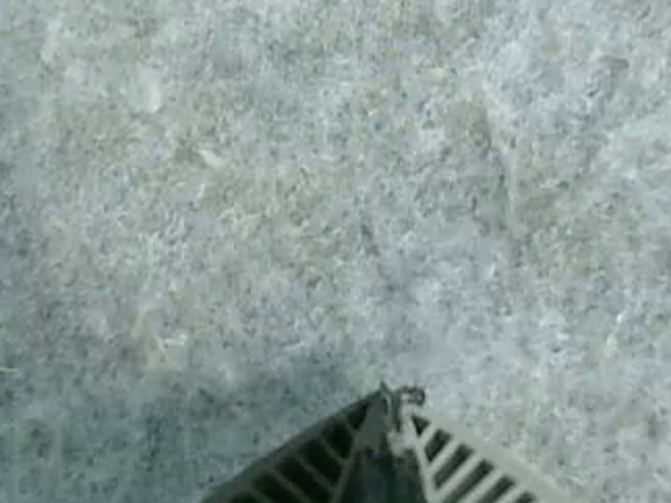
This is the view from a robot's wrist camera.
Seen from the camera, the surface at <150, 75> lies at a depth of 15.1 cm.
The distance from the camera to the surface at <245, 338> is 14.0 cm.
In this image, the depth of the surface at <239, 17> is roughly 14.9 cm.
